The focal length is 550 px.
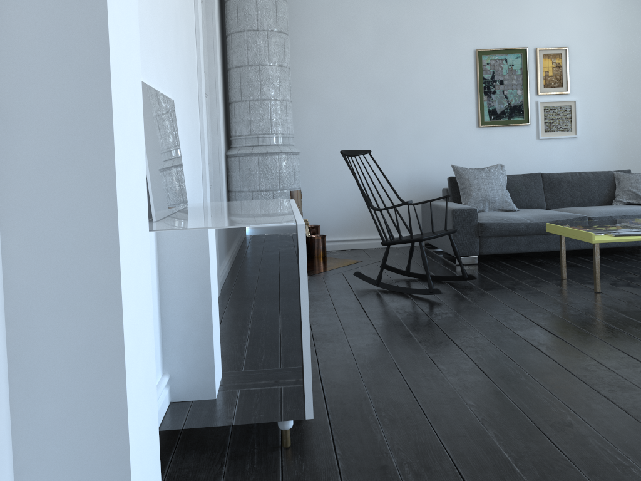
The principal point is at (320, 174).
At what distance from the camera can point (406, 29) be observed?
18.8 feet

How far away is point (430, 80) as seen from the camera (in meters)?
5.76

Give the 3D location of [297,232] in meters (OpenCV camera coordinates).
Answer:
(-0.08, 0.19, 1.80)

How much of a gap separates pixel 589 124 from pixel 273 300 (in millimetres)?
5261

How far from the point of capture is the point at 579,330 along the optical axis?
2.83 metres

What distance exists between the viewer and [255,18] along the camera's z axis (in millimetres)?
4989

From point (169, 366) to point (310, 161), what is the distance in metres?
4.08

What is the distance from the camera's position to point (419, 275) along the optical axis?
4185 mm

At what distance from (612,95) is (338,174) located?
3.07 metres

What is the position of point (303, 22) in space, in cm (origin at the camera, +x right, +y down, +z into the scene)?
(-17, -156, 565)

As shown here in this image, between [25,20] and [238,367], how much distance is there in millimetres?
1170

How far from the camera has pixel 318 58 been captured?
5.66 m

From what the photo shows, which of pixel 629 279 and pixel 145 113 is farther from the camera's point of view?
pixel 629 279

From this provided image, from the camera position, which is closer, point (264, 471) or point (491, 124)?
point (264, 471)

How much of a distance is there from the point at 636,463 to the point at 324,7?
487 centimetres

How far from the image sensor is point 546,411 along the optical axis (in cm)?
197

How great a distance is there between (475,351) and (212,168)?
2.67m

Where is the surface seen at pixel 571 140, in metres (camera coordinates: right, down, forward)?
(2.69, -0.36, 5.89)

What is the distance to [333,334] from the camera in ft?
9.65

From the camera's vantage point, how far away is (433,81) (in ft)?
18.9

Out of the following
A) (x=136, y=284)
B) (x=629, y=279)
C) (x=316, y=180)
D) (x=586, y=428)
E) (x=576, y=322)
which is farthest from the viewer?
(x=316, y=180)

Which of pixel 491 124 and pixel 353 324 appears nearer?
pixel 353 324

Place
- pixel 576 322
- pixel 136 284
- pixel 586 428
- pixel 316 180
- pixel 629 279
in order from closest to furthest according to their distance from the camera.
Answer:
pixel 136 284 → pixel 586 428 → pixel 576 322 → pixel 629 279 → pixel 316 180
